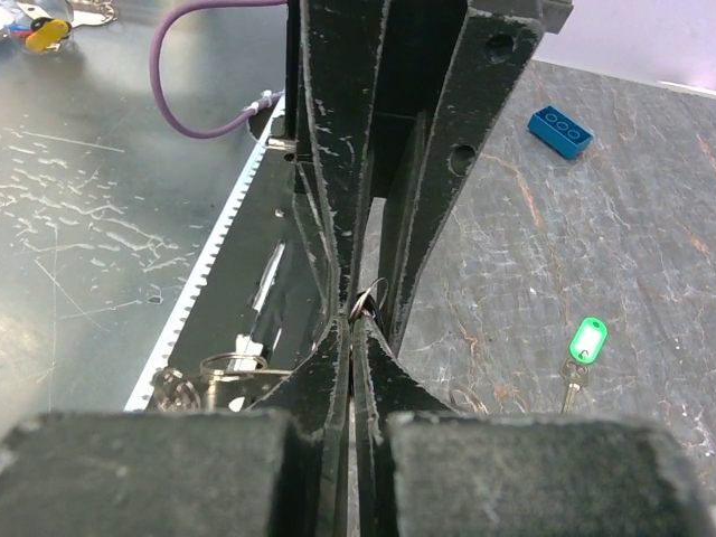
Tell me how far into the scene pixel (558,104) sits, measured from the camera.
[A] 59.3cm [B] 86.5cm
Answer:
[A]
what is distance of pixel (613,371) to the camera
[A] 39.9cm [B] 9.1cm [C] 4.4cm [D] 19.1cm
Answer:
[A]
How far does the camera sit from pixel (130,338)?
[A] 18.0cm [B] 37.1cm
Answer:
[B]
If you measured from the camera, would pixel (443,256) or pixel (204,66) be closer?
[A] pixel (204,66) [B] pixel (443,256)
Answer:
[B]
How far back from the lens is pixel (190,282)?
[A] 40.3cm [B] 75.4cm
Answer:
[A]
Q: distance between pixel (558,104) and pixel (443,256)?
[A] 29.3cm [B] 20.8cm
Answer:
[A]
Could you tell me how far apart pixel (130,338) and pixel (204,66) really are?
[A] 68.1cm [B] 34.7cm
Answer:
[B]
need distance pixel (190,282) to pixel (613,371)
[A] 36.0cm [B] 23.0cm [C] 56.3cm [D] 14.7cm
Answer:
[A]
